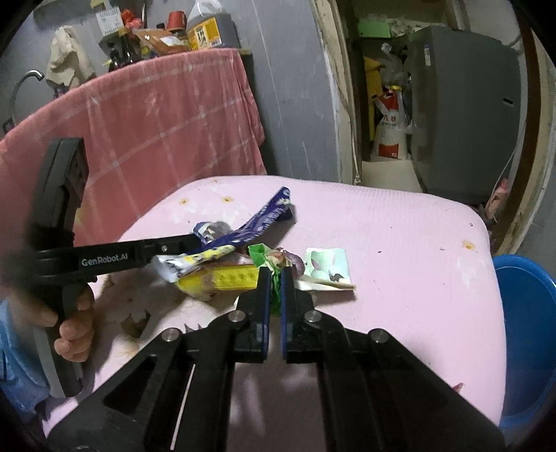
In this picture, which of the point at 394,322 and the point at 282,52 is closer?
the point at 394,322

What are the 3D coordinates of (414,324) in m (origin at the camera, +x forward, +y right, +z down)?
(0.102, 0.090, 0.066)

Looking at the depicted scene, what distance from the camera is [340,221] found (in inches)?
7.93

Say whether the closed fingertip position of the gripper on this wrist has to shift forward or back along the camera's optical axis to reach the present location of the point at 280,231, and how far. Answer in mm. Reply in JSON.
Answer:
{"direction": "forward", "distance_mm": 81}

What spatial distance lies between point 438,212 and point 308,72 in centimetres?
48.6

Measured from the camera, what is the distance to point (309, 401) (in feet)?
0.278

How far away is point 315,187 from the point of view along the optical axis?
0.262 meters

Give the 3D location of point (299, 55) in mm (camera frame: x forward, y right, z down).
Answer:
(433, 66, -434)

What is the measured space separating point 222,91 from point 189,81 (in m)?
0.099

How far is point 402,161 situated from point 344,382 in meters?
1.514

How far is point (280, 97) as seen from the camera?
539mm

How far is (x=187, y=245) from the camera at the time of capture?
176 millimetres

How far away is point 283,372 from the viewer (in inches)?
4.06

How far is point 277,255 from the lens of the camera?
0.426ft

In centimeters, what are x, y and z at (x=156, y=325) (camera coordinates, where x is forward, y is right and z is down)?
(13.8, -9.5, 8.5)

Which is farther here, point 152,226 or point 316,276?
point 152,226

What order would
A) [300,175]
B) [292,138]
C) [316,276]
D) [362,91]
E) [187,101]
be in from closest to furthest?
[316,276] → [187,101] → [292,138] → [300,175] → [362,91]

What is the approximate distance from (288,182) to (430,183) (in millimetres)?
912

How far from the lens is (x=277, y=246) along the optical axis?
195 mm

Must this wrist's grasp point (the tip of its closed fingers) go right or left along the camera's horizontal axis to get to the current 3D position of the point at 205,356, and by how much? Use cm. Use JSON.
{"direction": "left", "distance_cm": 2.3}

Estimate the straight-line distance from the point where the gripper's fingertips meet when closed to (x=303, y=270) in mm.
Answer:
42

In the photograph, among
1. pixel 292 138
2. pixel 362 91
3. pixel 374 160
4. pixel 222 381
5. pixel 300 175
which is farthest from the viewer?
pixel 374 160

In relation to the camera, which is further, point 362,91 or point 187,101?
point 362,91

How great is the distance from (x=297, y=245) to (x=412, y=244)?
0.103 m

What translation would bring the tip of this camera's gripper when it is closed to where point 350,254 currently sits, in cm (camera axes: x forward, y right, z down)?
(3.7, 6.2, -0.9)

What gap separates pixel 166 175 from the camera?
1.140 ft

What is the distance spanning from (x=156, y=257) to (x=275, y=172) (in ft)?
2.065
